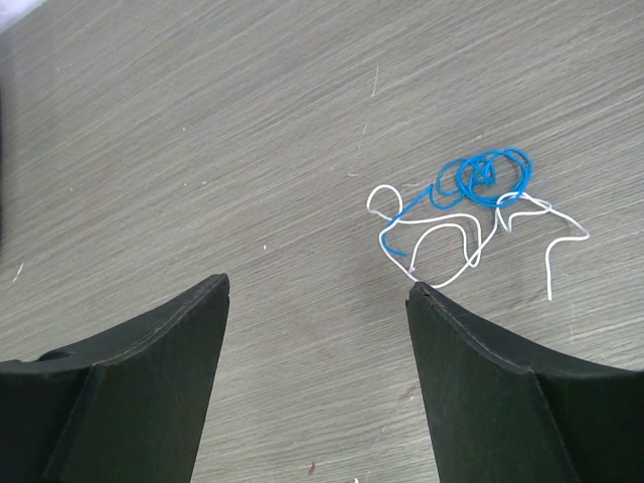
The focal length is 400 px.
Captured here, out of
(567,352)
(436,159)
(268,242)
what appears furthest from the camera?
(268,242)

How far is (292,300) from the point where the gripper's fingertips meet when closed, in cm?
17.4

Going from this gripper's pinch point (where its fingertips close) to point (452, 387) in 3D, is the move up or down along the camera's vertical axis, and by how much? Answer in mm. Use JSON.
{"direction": "down", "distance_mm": 19}

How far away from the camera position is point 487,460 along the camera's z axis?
79 millimetres

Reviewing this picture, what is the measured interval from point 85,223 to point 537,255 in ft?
1.382

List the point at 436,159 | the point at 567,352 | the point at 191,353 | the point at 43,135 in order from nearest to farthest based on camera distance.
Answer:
the point at 191,353
the point at 567,352
the point at 436,159
the point at 43,135

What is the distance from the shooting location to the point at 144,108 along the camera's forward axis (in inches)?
15.92

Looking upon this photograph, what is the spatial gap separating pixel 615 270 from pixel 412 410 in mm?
162

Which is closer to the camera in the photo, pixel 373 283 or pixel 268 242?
pixel 373 283

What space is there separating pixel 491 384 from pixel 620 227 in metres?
0.238

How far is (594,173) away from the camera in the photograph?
0.854 feet

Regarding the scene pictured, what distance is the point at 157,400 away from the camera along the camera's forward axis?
0.089m

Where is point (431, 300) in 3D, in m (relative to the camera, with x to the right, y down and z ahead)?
(0.033, 0.018, 0.121)

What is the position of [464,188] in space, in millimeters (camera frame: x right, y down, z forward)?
(100, -38, 280)

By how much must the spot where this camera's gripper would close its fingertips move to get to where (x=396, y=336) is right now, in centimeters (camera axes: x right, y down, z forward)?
(5.6, 5.2, 13.9)

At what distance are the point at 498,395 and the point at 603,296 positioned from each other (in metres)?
0.228

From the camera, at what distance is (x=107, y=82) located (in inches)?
16.89

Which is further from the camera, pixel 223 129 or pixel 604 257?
pixel 223 129

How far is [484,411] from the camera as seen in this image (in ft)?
0.262

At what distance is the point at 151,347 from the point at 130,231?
340 mm

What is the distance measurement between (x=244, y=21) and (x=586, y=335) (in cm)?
38.8

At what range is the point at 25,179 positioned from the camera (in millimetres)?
451

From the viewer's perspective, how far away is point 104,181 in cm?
40.8

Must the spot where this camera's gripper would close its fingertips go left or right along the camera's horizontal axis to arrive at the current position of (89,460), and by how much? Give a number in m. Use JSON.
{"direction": "left", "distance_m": 0.038}

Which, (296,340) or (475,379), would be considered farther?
(296,340)

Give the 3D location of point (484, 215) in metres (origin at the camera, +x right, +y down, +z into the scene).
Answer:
(0.114, -0.018, 0.279)

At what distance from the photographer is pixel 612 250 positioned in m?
0.251
